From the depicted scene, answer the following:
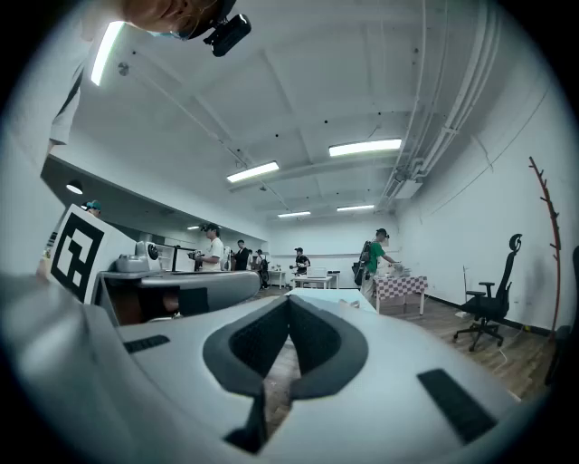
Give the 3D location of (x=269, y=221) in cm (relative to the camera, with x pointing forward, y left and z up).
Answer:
(644.9, 95.2, 41.2)

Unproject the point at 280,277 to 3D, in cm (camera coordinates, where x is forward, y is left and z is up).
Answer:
(554.8, 38.3, -198.8)

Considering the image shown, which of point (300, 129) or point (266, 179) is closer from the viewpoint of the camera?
point (300, 129)

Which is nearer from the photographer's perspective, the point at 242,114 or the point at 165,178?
the point at 242,114

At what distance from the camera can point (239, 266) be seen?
3.79 metres

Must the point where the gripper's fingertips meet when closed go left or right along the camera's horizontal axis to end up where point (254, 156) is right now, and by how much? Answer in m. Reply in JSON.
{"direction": "left", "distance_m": 0.848}

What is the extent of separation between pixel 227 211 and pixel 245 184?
41.42 inches

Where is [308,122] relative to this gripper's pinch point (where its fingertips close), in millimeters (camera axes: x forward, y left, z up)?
(2107, -385, 2105)

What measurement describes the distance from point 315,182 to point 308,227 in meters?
2.28

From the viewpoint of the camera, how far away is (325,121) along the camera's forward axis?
7.091 feet

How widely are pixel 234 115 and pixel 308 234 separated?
4.76m

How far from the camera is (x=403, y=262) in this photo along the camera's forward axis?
386.8 cm

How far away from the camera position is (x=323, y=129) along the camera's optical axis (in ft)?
7.60

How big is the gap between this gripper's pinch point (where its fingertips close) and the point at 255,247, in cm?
612.9

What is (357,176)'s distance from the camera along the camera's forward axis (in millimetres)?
3481

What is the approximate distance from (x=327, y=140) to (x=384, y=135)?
4.133ft

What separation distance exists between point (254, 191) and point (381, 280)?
4310 mm

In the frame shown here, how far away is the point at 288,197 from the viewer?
4.85 meters

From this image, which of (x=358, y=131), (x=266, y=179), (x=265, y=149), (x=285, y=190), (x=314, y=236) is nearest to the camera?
(x=358, y=131)

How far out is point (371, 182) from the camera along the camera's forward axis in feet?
11.96

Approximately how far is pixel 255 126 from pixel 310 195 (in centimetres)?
288.4

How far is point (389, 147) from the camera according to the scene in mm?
1660

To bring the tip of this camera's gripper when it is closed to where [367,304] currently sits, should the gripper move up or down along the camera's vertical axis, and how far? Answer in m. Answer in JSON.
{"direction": "down", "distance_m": 0.517}

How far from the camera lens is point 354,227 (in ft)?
16.84

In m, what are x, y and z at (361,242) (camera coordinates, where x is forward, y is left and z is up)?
(4.911, -2.783, -0.469)

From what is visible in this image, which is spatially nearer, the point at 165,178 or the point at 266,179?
the point at 165,178

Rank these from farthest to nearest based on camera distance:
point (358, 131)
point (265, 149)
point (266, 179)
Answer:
point (266, 179)
point (265, 149)
point (358, 131)
